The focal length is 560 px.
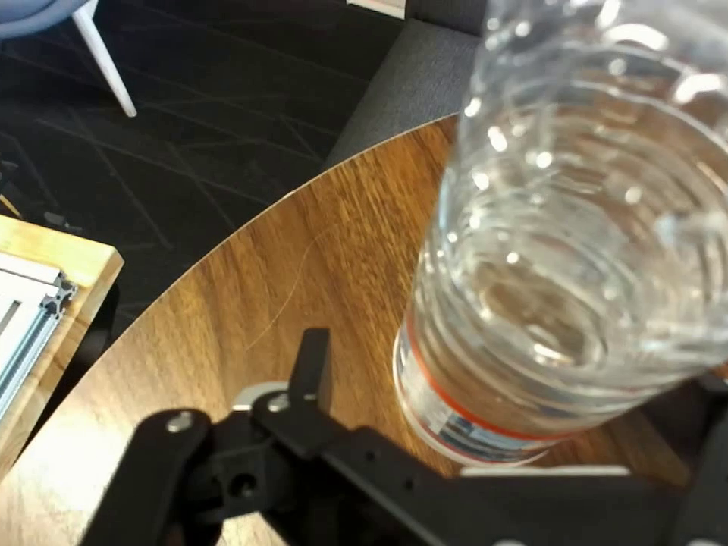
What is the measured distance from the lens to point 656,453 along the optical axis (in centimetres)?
21.8

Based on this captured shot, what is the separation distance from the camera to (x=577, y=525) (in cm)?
8.4

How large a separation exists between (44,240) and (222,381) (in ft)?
1.296

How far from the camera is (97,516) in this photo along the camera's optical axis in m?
0.086

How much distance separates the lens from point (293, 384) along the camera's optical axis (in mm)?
127

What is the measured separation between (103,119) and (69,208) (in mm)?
282

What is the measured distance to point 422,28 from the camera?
0.976 metres

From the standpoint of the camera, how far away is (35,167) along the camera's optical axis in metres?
1.434

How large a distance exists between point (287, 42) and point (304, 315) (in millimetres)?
1608

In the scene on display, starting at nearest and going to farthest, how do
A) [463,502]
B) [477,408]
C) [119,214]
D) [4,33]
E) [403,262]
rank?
[463,502] < [477,408] < [403,262] < [4,33] < [119,214]

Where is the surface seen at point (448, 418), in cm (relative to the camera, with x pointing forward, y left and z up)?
(14.0, -2.1, -3.7)

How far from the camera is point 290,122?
5.041ft

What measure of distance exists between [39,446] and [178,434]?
145mm

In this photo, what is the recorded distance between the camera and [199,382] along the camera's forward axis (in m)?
0.226

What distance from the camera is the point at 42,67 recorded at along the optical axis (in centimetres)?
158.1

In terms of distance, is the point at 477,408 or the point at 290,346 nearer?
the point at 477,408

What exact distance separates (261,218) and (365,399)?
0.097m

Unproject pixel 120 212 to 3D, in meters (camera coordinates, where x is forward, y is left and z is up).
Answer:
(1.387, 0.599, 0.148)

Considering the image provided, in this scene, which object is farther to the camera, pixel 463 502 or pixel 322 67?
pixel 322 67

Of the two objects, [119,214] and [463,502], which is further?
[119,214]

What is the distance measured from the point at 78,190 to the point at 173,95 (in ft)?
1.222

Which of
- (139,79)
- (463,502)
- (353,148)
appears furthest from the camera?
(139,79)

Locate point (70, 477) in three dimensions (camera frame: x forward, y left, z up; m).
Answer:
(0.210, 0.109, -0.076)
